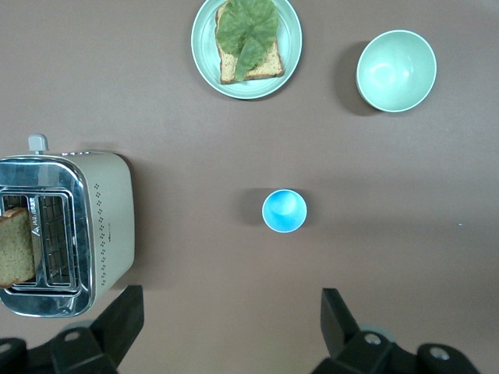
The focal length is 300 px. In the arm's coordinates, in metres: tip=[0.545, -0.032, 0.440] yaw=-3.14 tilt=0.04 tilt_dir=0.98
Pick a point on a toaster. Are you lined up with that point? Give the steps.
Toaster: at (66, 234)
Spot straight below the gripper: (251, 194)
Error right in the picture ≈ -0.271 m
Error up in the picture ≈ -0.033 m
Picture right, in the arm's axes = (cos(yaw), sin(yaw)) = (cos(-3.14), sin(-3.14)) = (-1.000, -0.002)
Picture up, in the arm's axes = (-sin(yaw), cos(yaw)) = (0.002, -1.000)
Move = error right × picture right + error up × picture up = -0.271 × (-1.000, -0.002) + (-0.033) × (0.002, -1.000) = (0.271, 0.034) m
Goal = tip + move = (0.545, -0.032) + (0.271, 0.034) = (0.816, 0.002) m
Length of the move = √(0.271² + 0.034²) = 0.273 m
Lined up (within 0.02 m)? 0.273 ≥ 0.02, so no
